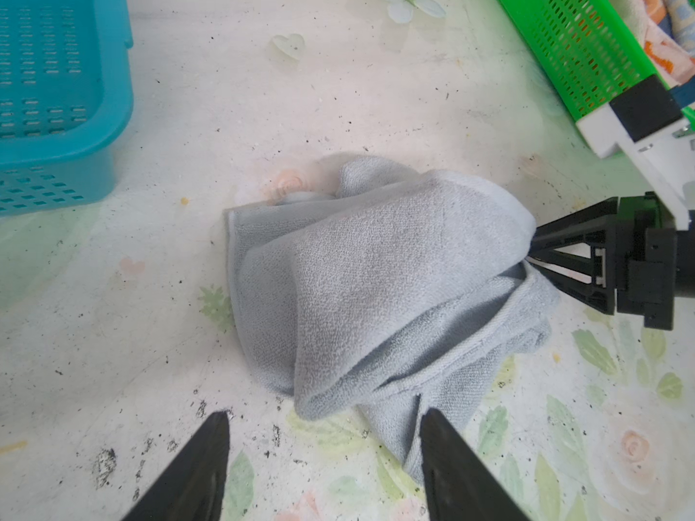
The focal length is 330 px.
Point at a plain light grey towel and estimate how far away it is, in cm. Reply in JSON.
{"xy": [388, 299], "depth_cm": 18.1}
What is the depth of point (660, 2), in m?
0.41
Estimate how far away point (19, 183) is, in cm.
18.1
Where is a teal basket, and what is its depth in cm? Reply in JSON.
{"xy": [4, 80], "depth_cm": 25.2}
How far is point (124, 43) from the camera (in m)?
0.17
